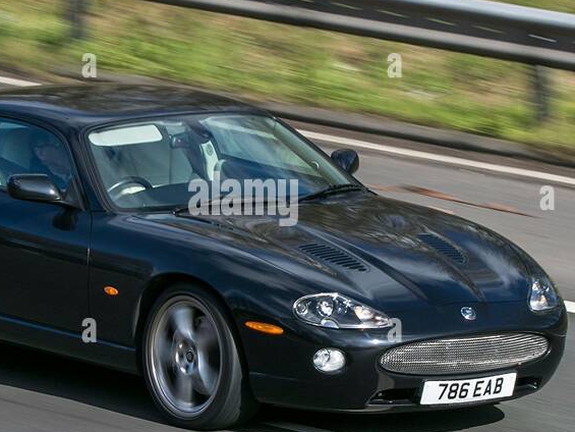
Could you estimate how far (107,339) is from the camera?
1875 cm

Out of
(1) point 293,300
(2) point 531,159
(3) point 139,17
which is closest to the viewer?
(1) point 293,300

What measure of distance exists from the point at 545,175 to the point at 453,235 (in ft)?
31.8

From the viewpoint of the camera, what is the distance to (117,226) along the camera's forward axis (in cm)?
1876

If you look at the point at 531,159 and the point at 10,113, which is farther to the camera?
the point at 531,159

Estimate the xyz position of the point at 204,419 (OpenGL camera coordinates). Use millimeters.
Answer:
(-374, -910, -18100)

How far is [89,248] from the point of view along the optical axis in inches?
740

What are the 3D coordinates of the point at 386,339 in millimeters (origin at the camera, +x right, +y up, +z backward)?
(429, -537, -17533)

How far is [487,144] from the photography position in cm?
3030

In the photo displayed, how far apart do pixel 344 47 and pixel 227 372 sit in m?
17.2

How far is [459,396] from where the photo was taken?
17973mm

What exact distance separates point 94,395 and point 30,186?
112 centimetres

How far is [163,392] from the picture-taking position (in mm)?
18442

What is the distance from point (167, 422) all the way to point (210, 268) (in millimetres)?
896

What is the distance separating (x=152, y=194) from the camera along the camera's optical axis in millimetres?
19230

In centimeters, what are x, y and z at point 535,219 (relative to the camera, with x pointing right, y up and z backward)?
(165, -2, -2680)

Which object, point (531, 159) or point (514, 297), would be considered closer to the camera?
point (514, 297)

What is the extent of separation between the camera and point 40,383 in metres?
19.8

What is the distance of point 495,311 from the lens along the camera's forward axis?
18.2 metres

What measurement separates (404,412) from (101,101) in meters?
2.34

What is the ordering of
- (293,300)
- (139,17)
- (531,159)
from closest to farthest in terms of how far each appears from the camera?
(293,300) < (531,159) < (139,17)

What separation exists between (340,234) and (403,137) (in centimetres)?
1194

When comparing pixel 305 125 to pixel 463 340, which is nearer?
pixel 463 340
